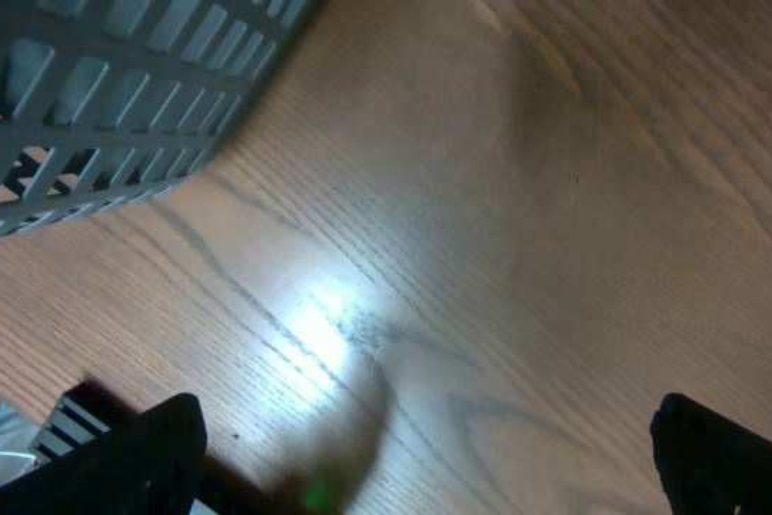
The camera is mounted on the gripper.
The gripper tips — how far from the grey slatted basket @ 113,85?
approx. 6.4 inches
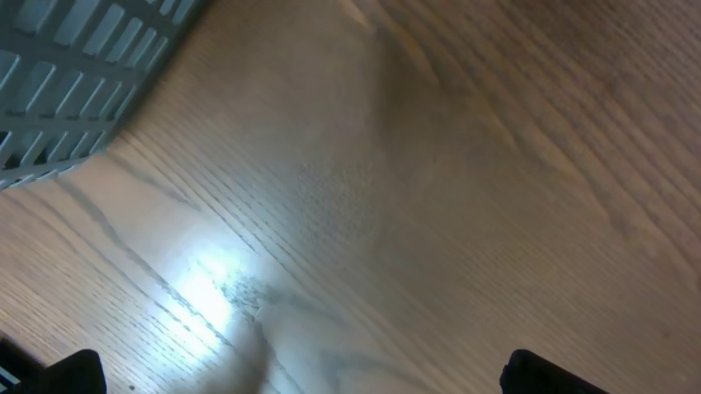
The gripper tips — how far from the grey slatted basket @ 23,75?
approx. 6.4 inches
